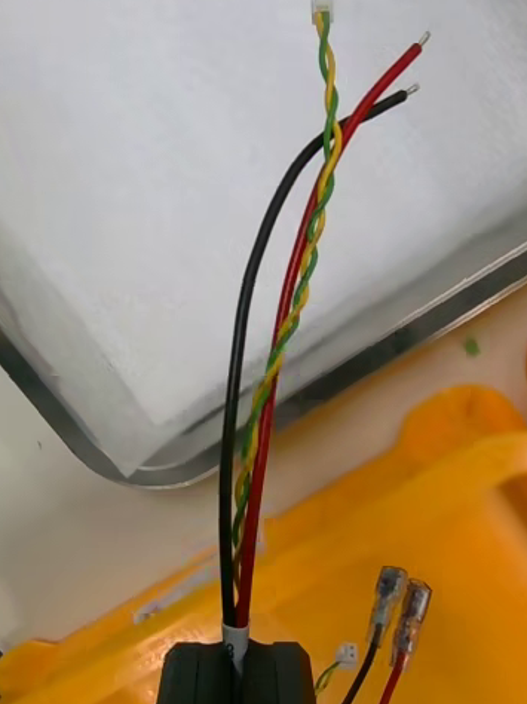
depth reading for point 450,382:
25 cm.
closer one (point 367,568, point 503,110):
Point 503,110.
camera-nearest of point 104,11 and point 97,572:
Point 104,11.
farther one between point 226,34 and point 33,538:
Point 33,538.
